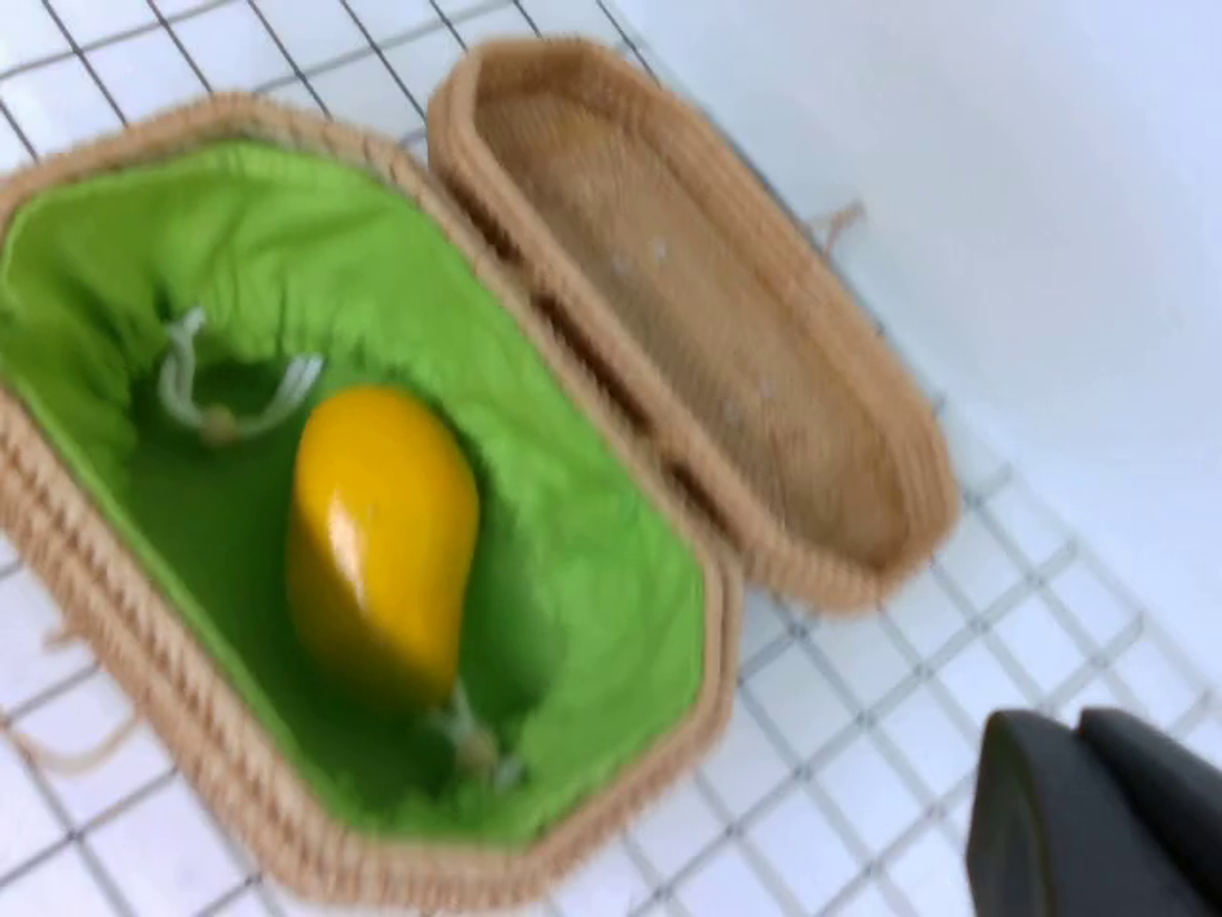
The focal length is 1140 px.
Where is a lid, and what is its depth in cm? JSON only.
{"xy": [705, 323], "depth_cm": 55.1}
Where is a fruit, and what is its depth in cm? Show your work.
Position in the image: (382, 535)
Edges: (369, 692), (396, 389)
Size in the image = √((396 − 369)² + (692 − 389)²) = 304 px
Physical size ≈ 10.5 cm
Distance from the camera = focal length × physical size ÷ size in the image = 1140 × 10.5 ÷ 304 = 39.4 cm
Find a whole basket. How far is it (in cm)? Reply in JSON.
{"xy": [115, 554], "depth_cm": 31.4}
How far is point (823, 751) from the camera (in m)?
0.458
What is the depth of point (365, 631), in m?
0.373
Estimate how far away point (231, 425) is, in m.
0.423
